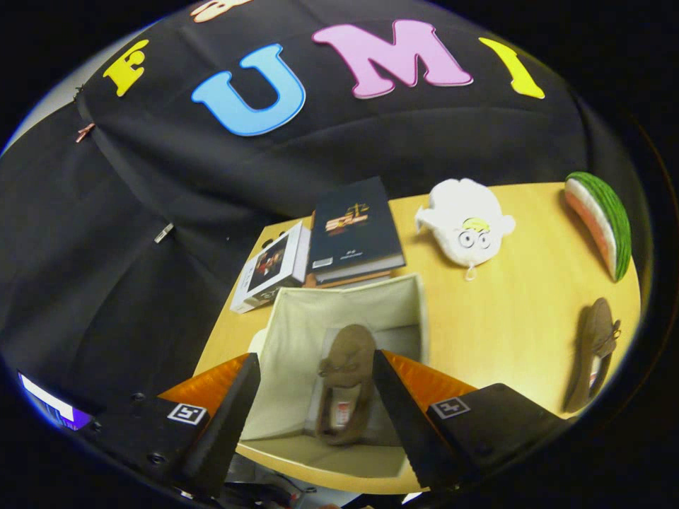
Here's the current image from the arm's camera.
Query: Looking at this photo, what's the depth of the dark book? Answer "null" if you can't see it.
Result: About 42.8 cm
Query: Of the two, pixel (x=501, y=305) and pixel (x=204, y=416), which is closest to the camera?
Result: Pixel (x=204, y=416)
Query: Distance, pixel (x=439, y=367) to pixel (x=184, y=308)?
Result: About 94.1 cm
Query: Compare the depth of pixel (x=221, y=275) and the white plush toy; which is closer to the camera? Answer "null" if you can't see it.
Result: The white plush toy
